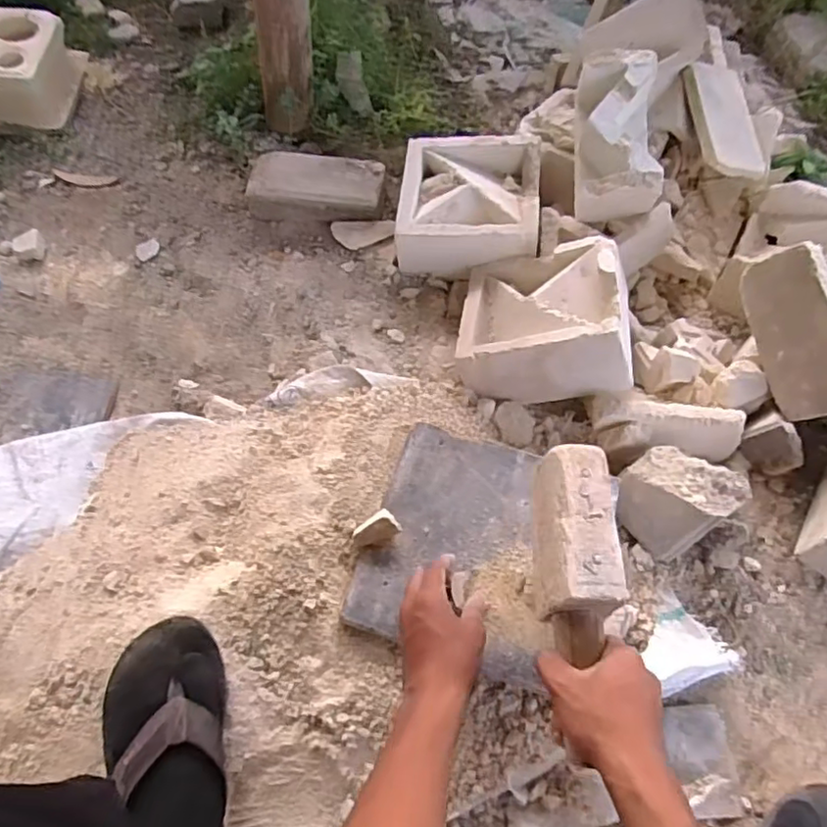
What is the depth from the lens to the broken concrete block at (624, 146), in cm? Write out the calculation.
Edges: (618, 48), (618, 219)
Real size across the view ≈ 24.3 cm
Size in the image = 219 − 48 = 171 px
Focal length ≈ 620 px
Depth = focal length × real size ÷ size in the image = 620 × 24.3 ÷ 171 = 88.1 cm
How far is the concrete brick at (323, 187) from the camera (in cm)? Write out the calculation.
Edges: (246, 184), (384, 191)
Real size across the view ≈ 22.5 cm
Size in the image = √((384 − 246)² + (191 − 184)²) = 138 px
Depth = focal length × real size ÷ size in the image = 620 × 22.5 ÷ 138 = 101.1 cm
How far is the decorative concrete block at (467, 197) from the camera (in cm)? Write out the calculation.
Edges: (397, 206), (539, 206)
Real size across the view ≈ 21.6 cm
Size in the image = 539 − 397 = 142 px
Depth = focal length × real size ÷ size in the image = 620 × 21.6 ÷ 142 = 94.3 cm
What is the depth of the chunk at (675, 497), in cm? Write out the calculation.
Edges: (645, 550), (740, 473)
Real size across the view ≈ 14.0 cm
Size in the image = √((740 − 645)² + (550 − 473)²) = 122 px
Depth = focal length × real size ÷ size in the image = 620 × 14.0 ÷ 122 = 71.1 cm
